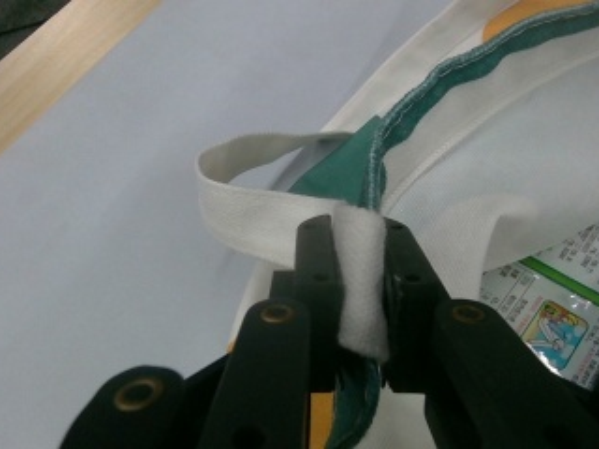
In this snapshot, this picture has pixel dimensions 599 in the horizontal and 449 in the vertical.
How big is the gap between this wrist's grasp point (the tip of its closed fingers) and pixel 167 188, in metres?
0.15

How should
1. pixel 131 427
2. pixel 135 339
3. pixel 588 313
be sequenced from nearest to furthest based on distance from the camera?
pixel 131 427 → pixel 588 313 → pixel 135 339

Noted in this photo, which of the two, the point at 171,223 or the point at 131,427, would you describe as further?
the point at 171,223

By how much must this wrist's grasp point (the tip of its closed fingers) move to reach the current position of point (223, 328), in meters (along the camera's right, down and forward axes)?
(-0.053, 0.048, 0.104)

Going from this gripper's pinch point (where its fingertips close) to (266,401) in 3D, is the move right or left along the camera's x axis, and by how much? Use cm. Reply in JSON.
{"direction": "left", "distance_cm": 1.7}

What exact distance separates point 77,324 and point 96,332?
0.036 ft

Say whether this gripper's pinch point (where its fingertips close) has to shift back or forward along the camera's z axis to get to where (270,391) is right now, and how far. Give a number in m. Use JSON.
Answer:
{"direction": "back", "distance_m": 0.059}

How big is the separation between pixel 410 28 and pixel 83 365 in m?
0.28

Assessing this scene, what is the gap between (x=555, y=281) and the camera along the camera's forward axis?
18.5cm

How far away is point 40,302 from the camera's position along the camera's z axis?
0.22 meters

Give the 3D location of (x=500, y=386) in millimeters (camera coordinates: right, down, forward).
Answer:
(27, 22, 54)

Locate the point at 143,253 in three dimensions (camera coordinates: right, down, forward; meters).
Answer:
(-0.086, 0.016, 0.227)

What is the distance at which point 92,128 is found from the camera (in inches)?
9.71

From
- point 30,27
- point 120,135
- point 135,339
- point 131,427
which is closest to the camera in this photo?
point 131,427

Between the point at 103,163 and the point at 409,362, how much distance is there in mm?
221

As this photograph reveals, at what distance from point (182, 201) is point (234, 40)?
0.11 m

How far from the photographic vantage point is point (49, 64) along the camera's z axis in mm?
271

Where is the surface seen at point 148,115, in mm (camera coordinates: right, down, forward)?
(-91, -67, 249)

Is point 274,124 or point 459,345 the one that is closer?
point 459,345

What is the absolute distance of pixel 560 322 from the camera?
0.586 ft

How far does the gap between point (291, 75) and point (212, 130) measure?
60 mm

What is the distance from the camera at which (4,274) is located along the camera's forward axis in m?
0.23

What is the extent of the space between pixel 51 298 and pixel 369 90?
0.21 m

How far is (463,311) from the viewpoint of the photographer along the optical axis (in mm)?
71

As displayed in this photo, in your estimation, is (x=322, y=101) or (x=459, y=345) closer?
(x=459, y=345)

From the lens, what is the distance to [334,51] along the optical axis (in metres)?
0.26

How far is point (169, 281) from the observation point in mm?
224
